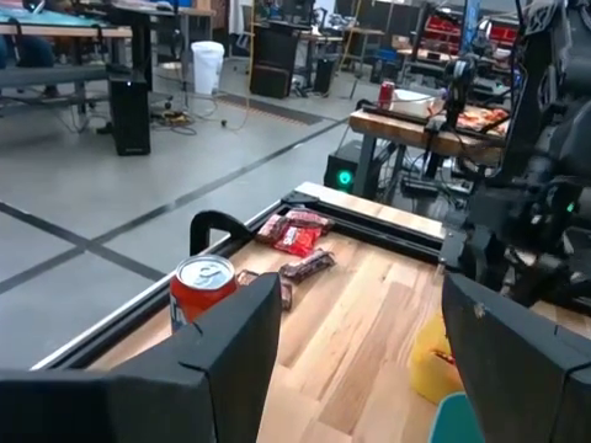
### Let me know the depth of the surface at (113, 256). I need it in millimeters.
2097

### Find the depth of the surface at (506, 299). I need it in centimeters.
8.2

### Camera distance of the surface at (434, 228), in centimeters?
78.9

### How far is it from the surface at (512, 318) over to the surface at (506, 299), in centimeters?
0.9

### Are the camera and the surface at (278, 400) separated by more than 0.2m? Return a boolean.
True

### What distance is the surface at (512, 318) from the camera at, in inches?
2.9

